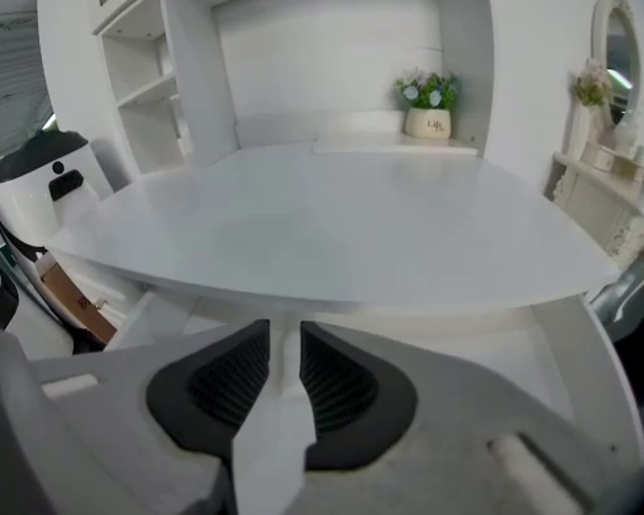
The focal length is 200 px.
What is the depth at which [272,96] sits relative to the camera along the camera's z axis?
1.590 feet

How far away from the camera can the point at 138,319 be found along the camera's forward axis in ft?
0.560

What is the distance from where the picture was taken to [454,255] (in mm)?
161

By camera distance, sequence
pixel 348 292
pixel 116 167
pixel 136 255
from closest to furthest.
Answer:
pixel 348 292 → pixel 136 255 → pixel 116 167

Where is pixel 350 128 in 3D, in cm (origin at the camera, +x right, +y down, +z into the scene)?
(9.9, -39.3, 53.8)

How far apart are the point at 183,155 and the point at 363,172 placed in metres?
0.693

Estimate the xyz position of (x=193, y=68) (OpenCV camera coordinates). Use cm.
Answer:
(-30.6, -46.5, 29.5)

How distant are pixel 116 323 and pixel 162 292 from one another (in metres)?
0.280

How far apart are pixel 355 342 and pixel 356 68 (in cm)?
67.1

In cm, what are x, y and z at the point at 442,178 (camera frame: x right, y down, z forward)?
(19.6, -11.9, 28.5)

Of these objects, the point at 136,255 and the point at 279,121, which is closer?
the point at 136,255

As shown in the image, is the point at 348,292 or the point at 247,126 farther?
the point at 247,126

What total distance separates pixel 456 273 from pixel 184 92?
588 millimetres

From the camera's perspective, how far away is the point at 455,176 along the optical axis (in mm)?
289

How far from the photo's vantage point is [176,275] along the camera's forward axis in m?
0.149

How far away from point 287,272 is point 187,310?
0.212 m

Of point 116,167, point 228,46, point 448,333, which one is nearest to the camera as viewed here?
point 448,333

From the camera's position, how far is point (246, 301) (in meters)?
0.146

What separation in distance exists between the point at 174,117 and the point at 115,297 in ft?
2.302

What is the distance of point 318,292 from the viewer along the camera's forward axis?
0.140 m

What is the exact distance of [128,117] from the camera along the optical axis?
0.330m

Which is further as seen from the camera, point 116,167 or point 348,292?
point 116,167

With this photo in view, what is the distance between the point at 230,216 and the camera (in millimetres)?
222
